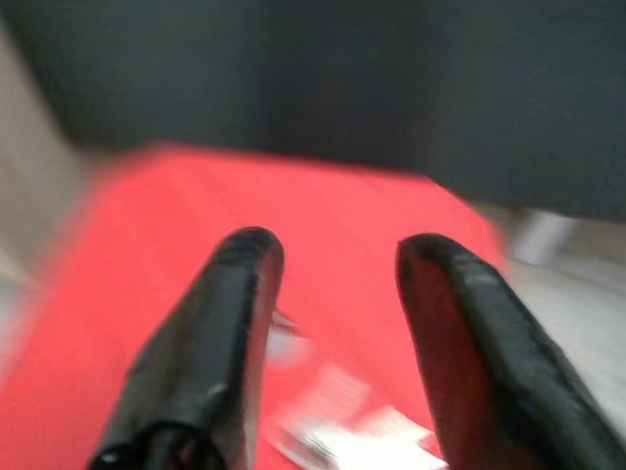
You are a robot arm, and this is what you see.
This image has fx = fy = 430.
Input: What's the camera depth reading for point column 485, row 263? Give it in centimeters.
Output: Roughly 7.2cm from the viewpoint.
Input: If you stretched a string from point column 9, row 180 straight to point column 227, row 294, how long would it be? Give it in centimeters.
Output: Straight line: 60.2cm.
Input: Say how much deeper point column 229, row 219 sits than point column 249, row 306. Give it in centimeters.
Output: Point column 229, row 219 is farther by 20.1cm.
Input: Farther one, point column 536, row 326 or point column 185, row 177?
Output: Point column 185, row 177 is further away.
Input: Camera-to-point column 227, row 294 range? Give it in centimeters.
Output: 6.6cm.
